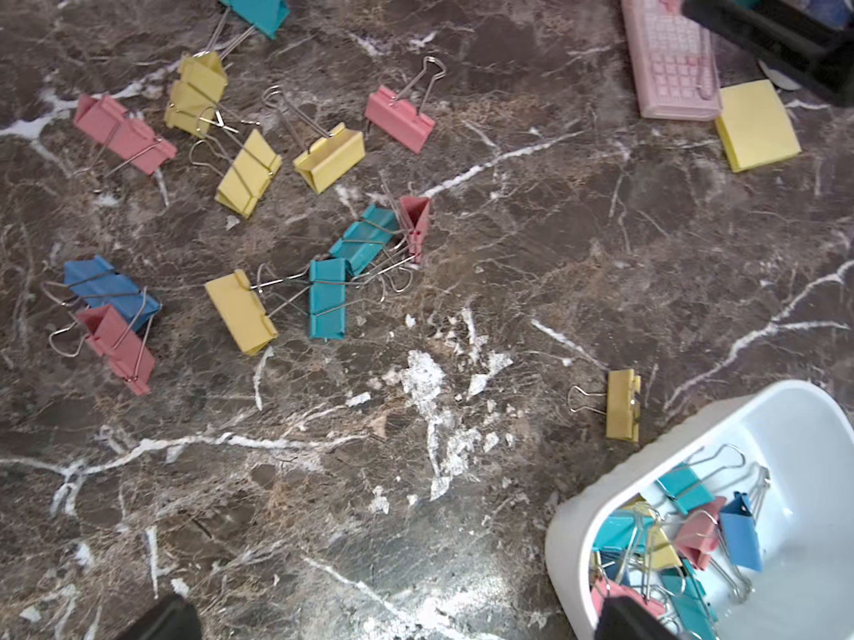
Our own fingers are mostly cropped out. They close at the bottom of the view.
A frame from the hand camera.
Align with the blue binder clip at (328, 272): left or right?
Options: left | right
left
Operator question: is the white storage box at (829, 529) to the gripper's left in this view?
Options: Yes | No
No
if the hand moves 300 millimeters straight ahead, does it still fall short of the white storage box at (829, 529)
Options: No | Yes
No
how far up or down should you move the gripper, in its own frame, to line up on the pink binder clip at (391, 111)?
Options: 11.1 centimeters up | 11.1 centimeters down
11.1 centimeters up
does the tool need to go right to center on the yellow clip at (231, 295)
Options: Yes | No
No
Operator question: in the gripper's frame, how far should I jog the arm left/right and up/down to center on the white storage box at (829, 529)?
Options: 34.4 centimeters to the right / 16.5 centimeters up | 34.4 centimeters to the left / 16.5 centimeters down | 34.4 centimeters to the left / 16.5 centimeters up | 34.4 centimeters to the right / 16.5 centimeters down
34.4 centimeters to the right / 16.5 centimeters down
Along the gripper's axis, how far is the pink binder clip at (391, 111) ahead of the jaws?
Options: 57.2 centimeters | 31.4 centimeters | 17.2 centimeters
31.4 centimeters
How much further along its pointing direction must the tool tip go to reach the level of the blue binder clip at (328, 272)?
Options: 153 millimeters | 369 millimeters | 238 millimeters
238 millimeters
